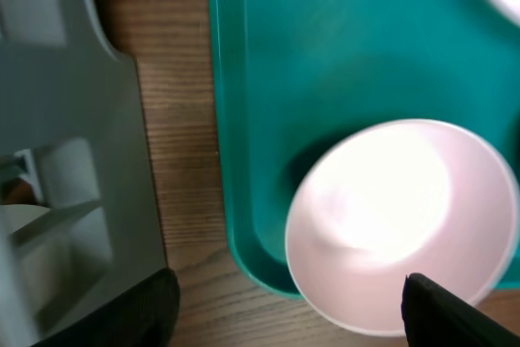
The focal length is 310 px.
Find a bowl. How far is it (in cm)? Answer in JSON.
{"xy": [405, 208], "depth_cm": 18.9}
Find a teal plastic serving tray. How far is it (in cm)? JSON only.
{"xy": [331, 67], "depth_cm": 17.6}
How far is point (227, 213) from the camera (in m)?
0.18
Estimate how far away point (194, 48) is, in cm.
17.2
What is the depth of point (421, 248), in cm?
19.0
